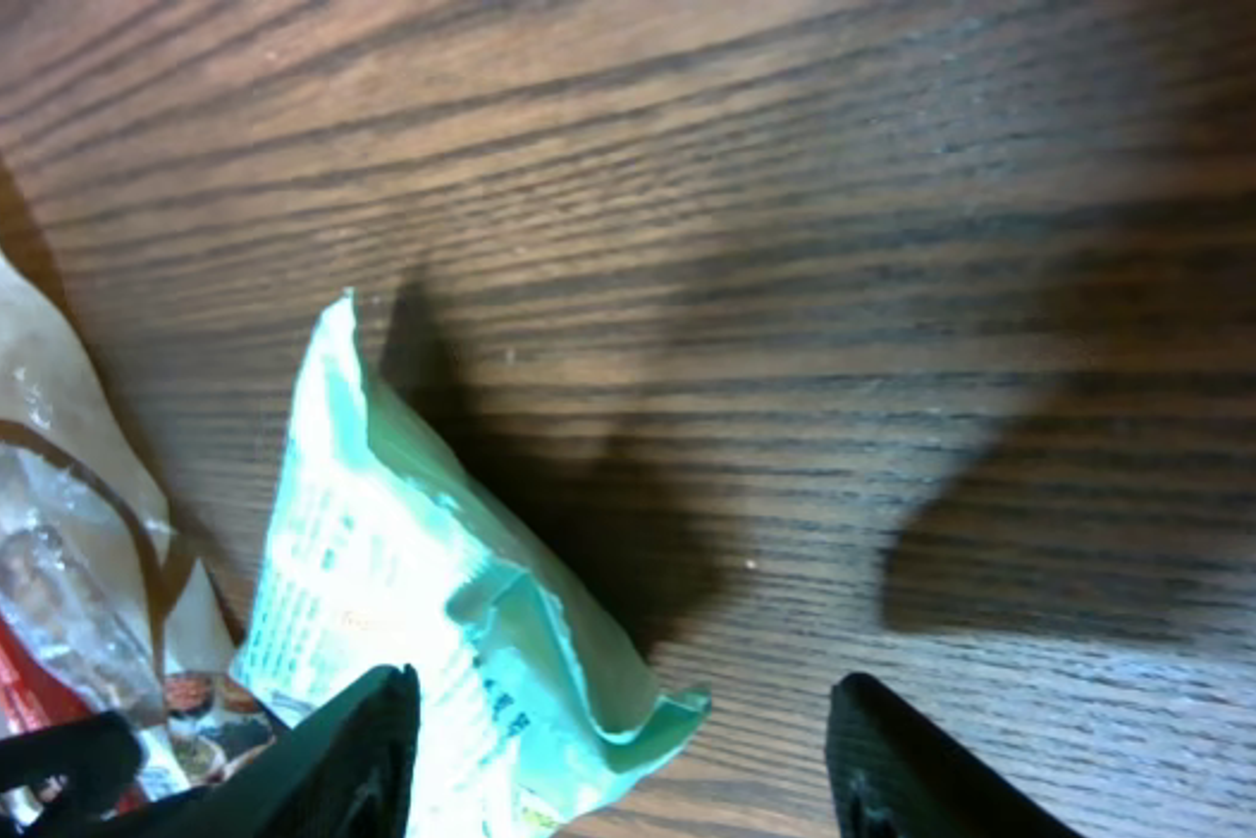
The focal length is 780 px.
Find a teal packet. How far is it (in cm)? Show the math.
Location: (409, 581)
Edge pixels: (282, 475), (584, 810)
Size in the image = √((584 - 282)² + (810 - 475)²) = 451 px
True size ≈ 6.6 cm
Depth = focal length · true size / size in the image = 780 · 6.6 / 451 = 11.4 cm
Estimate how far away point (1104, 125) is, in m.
0.067
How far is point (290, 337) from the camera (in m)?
0.137
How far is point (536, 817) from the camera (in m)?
0.113
